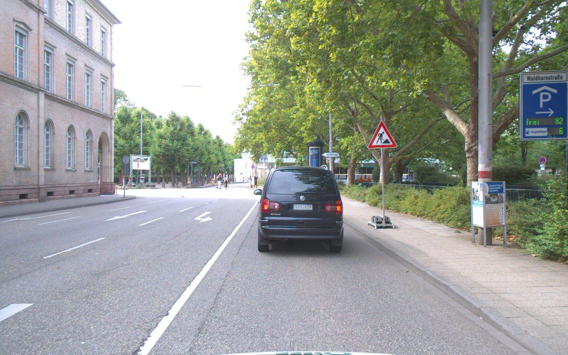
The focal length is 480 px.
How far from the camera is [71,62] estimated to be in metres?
31.2

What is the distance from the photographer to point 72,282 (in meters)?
6.63

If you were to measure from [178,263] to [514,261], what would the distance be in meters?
5.67

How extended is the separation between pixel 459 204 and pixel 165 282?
9.15 meters

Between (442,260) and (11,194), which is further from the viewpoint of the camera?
(11,194)

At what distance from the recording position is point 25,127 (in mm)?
25070

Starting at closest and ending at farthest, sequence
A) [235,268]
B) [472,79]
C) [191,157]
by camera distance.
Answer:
[235,268] → [472,79] → [191,157]

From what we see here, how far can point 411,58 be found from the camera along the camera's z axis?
33.7ft

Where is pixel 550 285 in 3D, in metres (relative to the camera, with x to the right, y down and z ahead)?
(3.52, 1.41, 6.42)

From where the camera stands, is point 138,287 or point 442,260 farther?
point 442,260

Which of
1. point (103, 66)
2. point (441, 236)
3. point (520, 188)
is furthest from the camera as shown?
point (103, 66)

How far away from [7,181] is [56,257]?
1723 centimetres

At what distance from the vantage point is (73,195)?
3103cm

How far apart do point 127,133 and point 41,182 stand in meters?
37.8

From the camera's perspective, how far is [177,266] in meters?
7.99

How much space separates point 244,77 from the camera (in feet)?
181

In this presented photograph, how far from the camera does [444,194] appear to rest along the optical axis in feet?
47.7

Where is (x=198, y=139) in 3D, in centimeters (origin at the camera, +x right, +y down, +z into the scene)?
(-1475, -556, 7863)

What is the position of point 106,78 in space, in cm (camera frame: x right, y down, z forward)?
(-1429, -720, 3752)

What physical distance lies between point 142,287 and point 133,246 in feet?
12.9

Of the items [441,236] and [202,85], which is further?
[202,85]

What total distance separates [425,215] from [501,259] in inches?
320

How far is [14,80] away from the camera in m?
23.4
